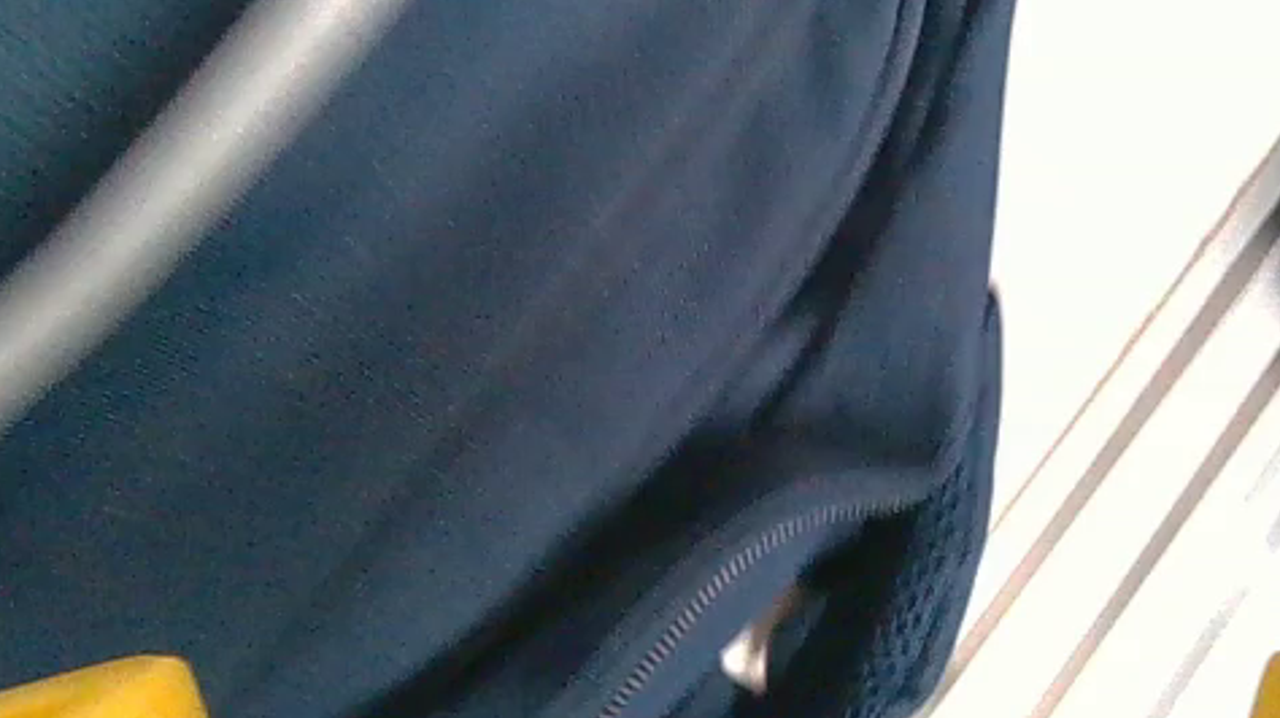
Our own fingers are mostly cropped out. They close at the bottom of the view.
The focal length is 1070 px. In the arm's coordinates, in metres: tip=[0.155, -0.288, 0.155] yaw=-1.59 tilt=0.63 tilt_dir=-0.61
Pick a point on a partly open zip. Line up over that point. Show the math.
Partly open zip: pixel (708, 600)
Spot straight below the gripper: (539, 572)
Error right in the picture ≈ 0.027 m
Error up in the picture ≈ -0.005 m
Picture right, in the arm's axes = (cos(yaw), sin(yaw)) = (cos(-1.59), sin(-1.59)) = (-0.019, -1.000)
Picture up, in the arm's axes = (-sin(yaw), cos(yaw)) = (1.000, -0.019)
Move = error right * picture right + error up * picture up = 0.027 * (-0.019, -1.000) + (-0.005) * (1.000, -0.019) = (-0.006, -0.027) m
New position = tip + move = (0.155, -0.288) + (-0.006, -0.027) = (0.149, -0.315) m
Distance to move = sqrt((-0.006)^2 + (-0.027)^2) = 0.028 m
Lined up to begin with (within 0.02 m)? 0.028 >= 0.02, so no
